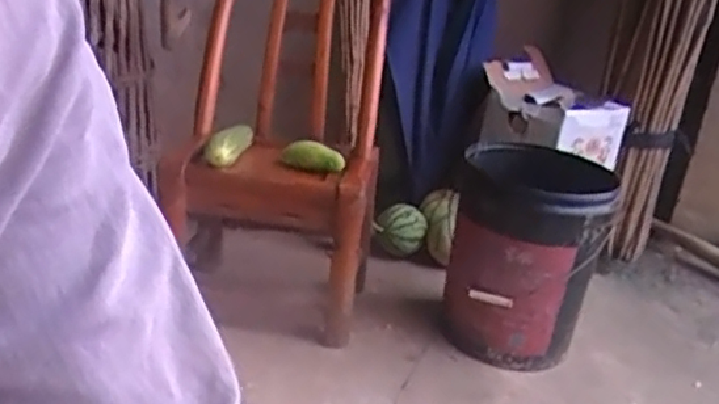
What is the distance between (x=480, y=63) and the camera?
195.7 cm

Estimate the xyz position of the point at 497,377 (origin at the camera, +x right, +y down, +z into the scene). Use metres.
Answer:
(0.260, 0.329, 1.420)

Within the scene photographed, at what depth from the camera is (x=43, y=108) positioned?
0.239 m

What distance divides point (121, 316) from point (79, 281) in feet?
0.068

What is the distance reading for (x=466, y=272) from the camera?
1.455m

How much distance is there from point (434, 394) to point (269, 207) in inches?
18.06

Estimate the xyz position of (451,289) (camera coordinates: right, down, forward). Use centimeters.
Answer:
(18.4, 17.4, 150.5)

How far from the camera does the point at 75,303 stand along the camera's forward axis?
26.2cm

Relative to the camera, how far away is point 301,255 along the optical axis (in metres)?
1.756

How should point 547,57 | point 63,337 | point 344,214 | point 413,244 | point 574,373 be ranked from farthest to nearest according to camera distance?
point 547,57 → point 413,244 → point 574,373 → point 344,214 → point 63,337

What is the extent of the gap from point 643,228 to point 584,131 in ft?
1.290

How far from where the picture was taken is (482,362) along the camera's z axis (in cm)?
145.3

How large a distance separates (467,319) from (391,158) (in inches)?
24.17

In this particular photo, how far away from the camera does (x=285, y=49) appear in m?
1.609

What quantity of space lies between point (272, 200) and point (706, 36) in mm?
1095

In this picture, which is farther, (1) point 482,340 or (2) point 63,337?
(1) point 482,340

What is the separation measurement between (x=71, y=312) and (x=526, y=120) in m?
1.667

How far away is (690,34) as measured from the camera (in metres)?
1.810

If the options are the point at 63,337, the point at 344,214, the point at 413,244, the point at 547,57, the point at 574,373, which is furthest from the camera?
the point at 547,57

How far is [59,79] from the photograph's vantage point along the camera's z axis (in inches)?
9.51

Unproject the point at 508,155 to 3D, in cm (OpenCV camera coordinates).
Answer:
(30.6, -9.6, 155.0)

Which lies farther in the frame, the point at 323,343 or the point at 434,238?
the point at 434,238

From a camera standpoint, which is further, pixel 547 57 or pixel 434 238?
pixel 547 57
